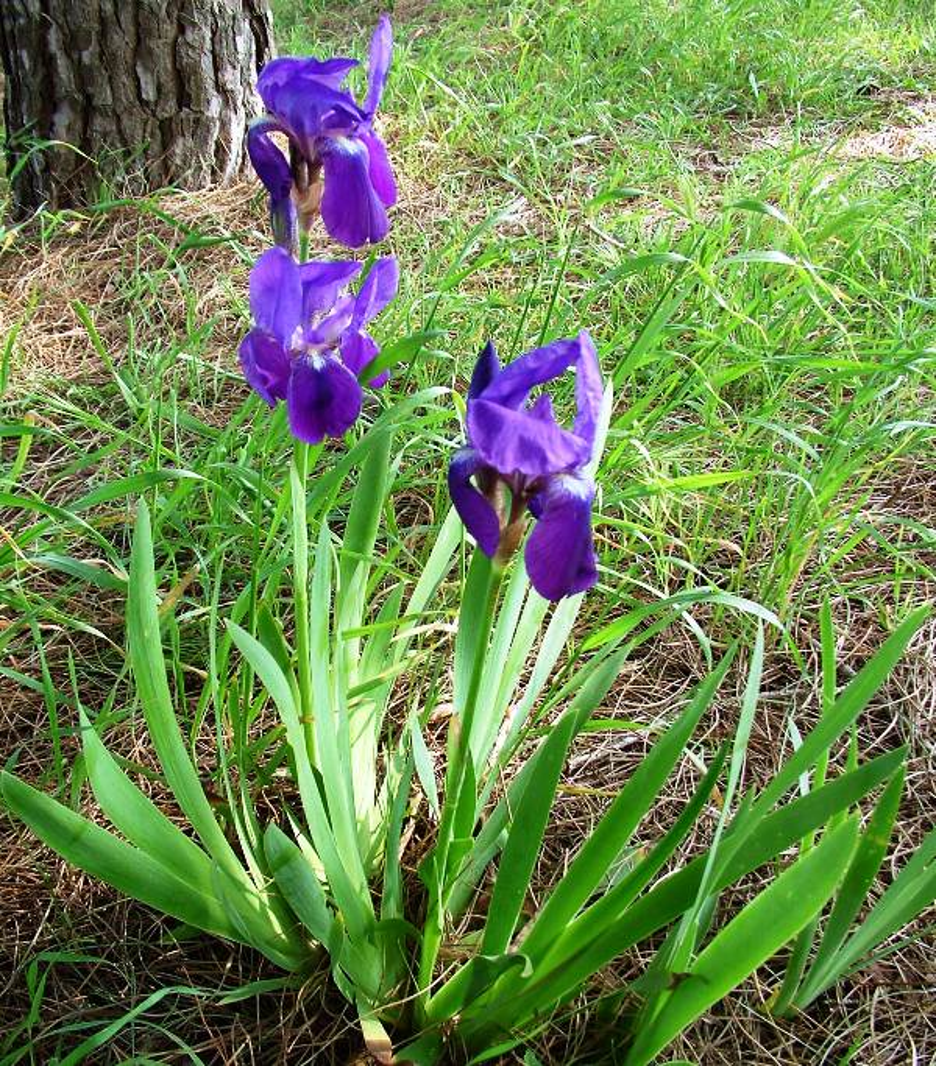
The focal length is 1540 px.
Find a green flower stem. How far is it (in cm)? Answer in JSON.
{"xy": [454, 797], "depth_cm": 77.9}
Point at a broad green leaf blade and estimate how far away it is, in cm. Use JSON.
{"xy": [685, 887], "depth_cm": 76.3}
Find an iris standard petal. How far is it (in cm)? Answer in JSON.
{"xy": [587, 390], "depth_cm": 68.7}
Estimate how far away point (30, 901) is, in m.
0.903
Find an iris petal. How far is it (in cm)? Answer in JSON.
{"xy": [562, 540], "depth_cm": 68.9}
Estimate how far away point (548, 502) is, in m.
0.684
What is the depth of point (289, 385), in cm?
79.7
